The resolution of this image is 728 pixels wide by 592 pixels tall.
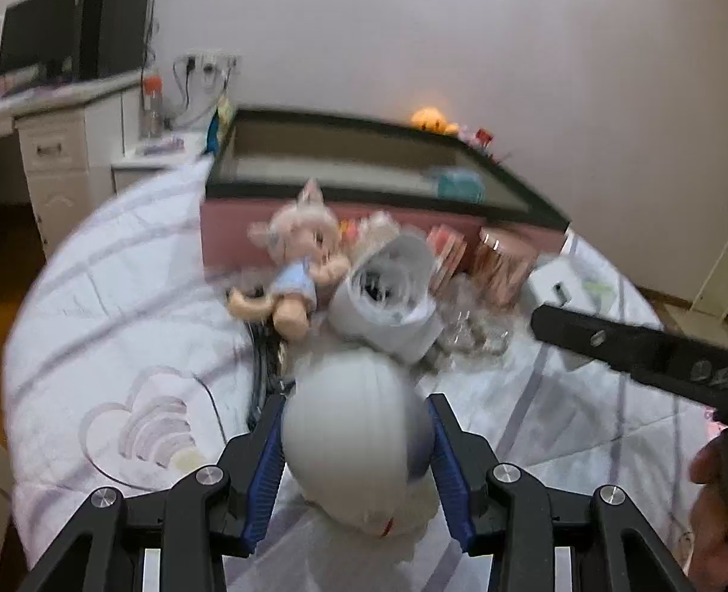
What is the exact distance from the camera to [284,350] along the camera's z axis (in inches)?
6.68

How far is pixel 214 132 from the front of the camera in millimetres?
1162

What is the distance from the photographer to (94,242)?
0.210 metres

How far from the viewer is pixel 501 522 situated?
0.205ft

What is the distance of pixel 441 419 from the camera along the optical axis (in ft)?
0.328

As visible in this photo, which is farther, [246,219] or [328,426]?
[246,219]

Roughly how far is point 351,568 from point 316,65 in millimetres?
1495

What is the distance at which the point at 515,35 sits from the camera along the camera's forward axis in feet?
3.781

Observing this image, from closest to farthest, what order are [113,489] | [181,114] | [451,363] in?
[113,489] < [451,363] < [181,114]

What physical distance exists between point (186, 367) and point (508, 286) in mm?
200

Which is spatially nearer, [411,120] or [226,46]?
[226,46]

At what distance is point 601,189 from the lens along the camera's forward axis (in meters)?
1.603

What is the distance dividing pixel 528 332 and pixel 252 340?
0.583 feet

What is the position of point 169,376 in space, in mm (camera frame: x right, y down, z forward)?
(-88, 36, 147)

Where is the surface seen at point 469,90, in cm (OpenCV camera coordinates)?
(43.7, -85.0, 131.1)

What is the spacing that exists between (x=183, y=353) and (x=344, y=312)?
0.266ft

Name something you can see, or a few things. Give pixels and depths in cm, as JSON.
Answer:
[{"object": "bed quilt", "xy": [123, 305], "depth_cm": 17.3}]

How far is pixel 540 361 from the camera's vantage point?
0.698 ft
